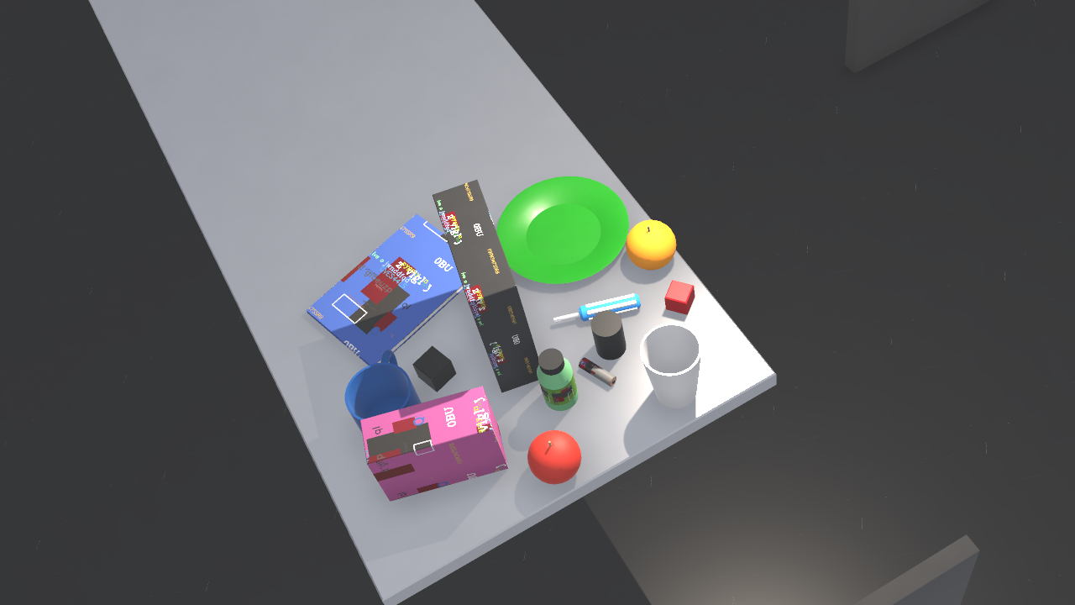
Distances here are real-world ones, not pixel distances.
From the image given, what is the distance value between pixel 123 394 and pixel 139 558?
41.3 cm

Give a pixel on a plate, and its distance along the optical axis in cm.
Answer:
(563, 229), 166.4 cm

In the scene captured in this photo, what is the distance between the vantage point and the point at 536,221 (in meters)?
1.680

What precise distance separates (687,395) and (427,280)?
40.2 cm

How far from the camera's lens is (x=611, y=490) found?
242.2cm

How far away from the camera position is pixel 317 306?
65.03 inches

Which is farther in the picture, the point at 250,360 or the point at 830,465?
the point at 250,360

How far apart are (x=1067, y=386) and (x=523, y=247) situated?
131.1 cm

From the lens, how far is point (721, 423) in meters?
2.465

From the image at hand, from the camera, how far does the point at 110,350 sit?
281.8 cm

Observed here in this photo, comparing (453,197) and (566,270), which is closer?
(453,197)

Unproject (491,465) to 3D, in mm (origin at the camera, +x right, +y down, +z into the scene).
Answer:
(-55, 195, 1464)

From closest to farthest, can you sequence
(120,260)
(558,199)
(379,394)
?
(379,394)
(558,199)
(120,260)

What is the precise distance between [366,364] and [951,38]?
6.391 ft

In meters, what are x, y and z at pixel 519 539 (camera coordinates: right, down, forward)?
(-0.035, 0.466, 2.395)

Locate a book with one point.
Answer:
(390, 291)

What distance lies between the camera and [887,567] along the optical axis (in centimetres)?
224.8

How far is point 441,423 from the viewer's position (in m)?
1.410

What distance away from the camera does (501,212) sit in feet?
5.591
